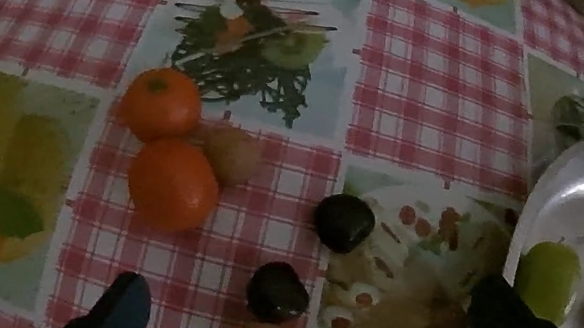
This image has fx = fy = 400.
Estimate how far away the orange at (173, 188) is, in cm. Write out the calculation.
True size ≈ 3.9 cm
Endpoints: (156, 139), (188, 229)
Size in pixels = √((188 − 156)² + (229 − 139)²) = 96 px
Depth = focal length × true size / size in pixels = 400 × 3.9 / 96 = 16.2 cm
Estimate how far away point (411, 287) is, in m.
0.191
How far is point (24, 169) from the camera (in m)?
0.167
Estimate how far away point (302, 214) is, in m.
0.191
